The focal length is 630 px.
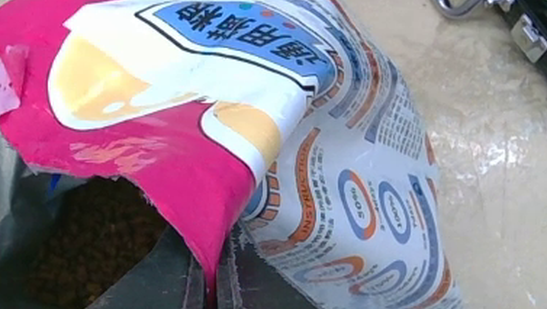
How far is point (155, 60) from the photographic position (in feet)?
0.485

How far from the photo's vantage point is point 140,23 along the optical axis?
15.6 centimetres

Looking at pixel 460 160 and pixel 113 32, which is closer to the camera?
pixel 113 32

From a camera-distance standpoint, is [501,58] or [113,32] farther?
[501,58]

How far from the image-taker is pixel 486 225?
1.425 ft

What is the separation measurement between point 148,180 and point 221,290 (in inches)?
1.08

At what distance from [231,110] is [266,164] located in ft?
0.048

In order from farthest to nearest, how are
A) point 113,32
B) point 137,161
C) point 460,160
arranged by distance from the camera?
point 460,160, point 113,32, point 137,161

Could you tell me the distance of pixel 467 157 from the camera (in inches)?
17.64

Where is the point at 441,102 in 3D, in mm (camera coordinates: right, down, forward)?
(118, -37, 460)

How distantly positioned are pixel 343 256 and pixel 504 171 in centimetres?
30.2

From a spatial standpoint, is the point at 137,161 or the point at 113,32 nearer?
the point at 137,161

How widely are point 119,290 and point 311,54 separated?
88 millimetres

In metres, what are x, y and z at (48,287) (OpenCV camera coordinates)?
(-0.118, 0.070, 0.321)

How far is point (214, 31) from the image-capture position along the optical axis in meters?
0.157

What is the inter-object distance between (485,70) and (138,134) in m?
0.387

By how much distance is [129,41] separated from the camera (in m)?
0.153

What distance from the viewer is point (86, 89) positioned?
0.142 m

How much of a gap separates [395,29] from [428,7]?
0.102 feet

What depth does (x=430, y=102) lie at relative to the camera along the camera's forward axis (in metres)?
0.461

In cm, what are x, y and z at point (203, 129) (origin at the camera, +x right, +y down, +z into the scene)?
(-1.5, -0.5, 12.8)

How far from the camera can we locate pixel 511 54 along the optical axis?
47.0 centimetres

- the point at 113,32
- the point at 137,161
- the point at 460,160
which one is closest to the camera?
the point at 137,161
